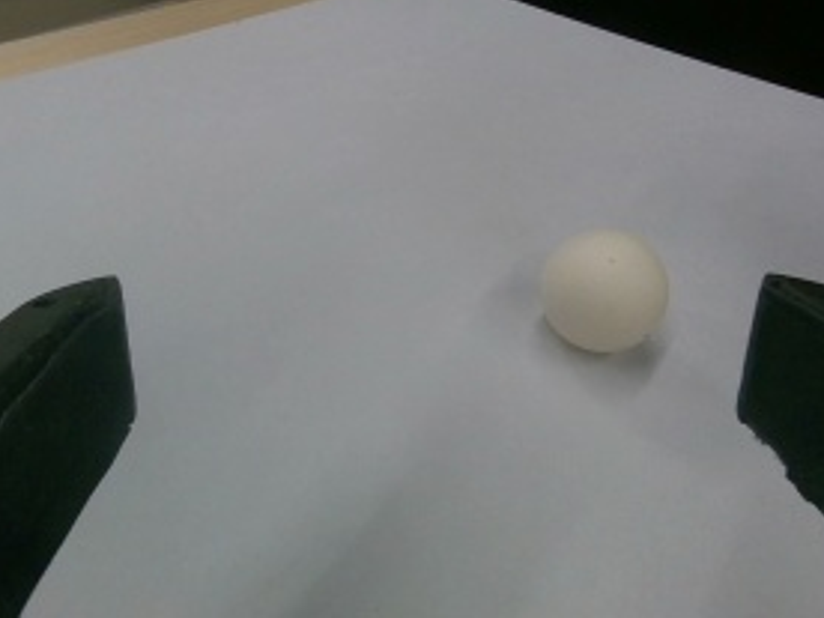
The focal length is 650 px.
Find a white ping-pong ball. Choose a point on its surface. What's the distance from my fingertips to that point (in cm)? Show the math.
Where the fingertips would meet: at (422, 303), depth ≈ 11.4 cm
White ping-pong ball: at (607, 288), depth ≈ 19.6 cm
Forward = object depth - fingertip depth = 19.6 - 11.4 = 8.2 cm
Right of the fingertips ≈ 6.3 cm
Down from the fingertips ≈ 0.1 cm
Straight-line distance = sqrt(forward^2 + right^2 + down^2) = sqrt(8.2^2 + 6.3^2 + 0.1^2) = 10.3 cm
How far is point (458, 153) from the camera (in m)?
0.313
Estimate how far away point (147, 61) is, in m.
0.367
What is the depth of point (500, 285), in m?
0.243
